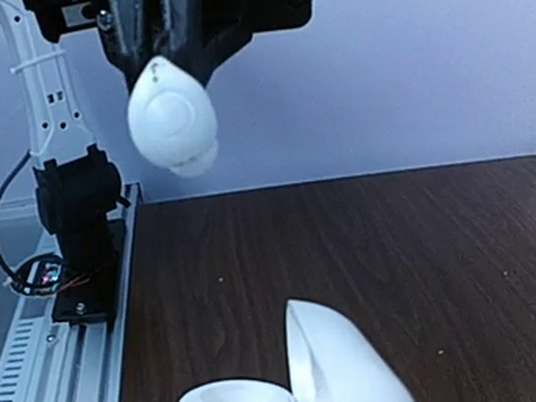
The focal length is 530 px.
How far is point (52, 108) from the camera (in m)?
0.492
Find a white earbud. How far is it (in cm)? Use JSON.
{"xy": [169, 114], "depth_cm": 9.1}
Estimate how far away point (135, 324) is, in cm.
52.3
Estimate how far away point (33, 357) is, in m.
0.487
